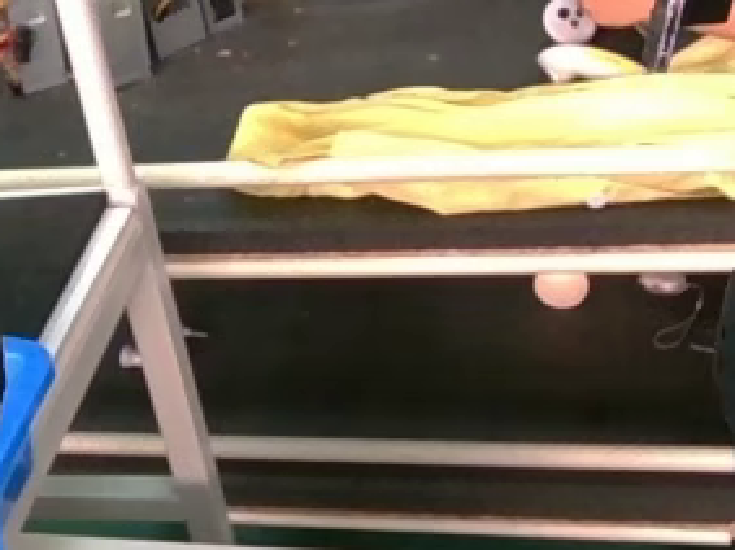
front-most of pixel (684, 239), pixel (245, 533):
Pixel (684, 239).
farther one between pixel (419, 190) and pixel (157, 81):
Pixel (157, 81).
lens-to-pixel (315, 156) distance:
111 centimetres.
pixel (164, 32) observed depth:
146 centimetres.
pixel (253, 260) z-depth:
109 centimetres.
